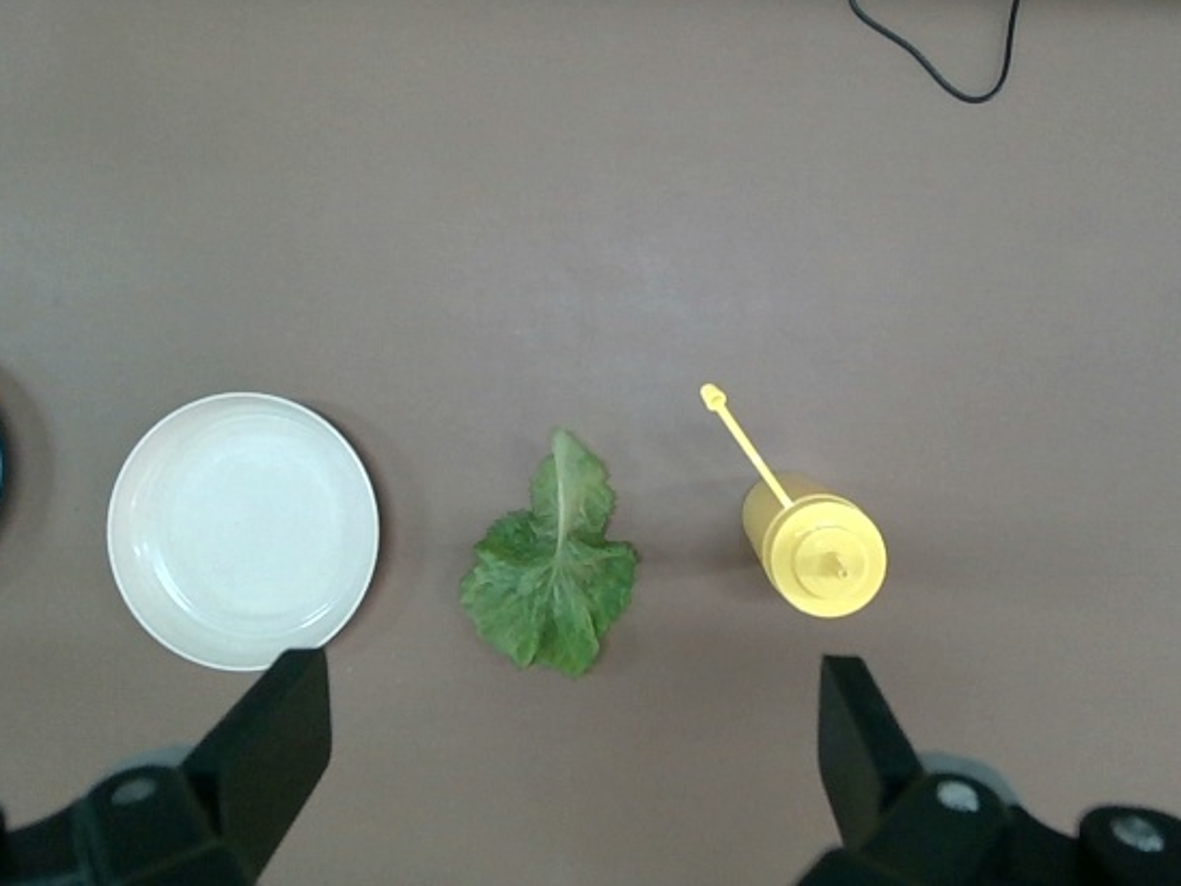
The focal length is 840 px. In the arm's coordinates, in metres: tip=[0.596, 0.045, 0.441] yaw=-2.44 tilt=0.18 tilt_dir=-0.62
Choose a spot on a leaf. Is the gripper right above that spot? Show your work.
Leaf: pixel (548, 585)
Where the gripper would land: (644, 489)
Gap right in the picture ≈ -0.068 m
Gap up in the picture ≈ -0.065 m
Picture right, in the arm's axes = (cos(yaw), sin(yaw)) = (cos(-2.44), sin(-2.44)) = (-0.764, -0.645)
Picture up, in the arm's axes = (-sin(yaw), cos(yaw)) = (0.645, -0.764)
Move = gap right * picture right + gap up * picture up = -0.068 * (-0.764, -0.645) + (-0.065) * (0.645, -0.764) = (0.010, 0.094) m
New position = tip + move = (0.596, 0.045) + (0.010, 0.094) = (0.606, 0.139) m
Length of the move = sqrt(0.010^2 + 0.094^2) = 0.095 m
Lined up (within 0.02 m)? 0.095 >= 0.02, so no
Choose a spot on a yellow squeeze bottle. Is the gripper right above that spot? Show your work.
Yellow squeeze bottle: pixel (820, 550)
Where the gripper would land: (644, 489)
Gap right in the picture ≈ 0.094 m
Gap up in the picture ≈ -0.018 m
Picture right, in the arm's axes = (cos(yaw), sin(yaw)) = (cos(-2.44), sin(-2.44)) = (-0.764, -0.645)
Picture up, in the arm's axes = (-sin(yaw), cos(yaw)) = (0.645, -0.764)
Move = gap right * picture right + gap up * picture up = 0.094 * (-0.764, -0.645) + (-0.018) * (0.645, -0.764) = (-0.083, -0.047) m
New position = tip + move = (0.596, 0.045) + (-0.083, -0.047) = (0.513, -0.002) m
Length of the move = sqrt((-0.083)^2 + (-0.047)^2) = 0.095 m
Lined up (within 0.02 m)? 0.095 >= 0.02, so no
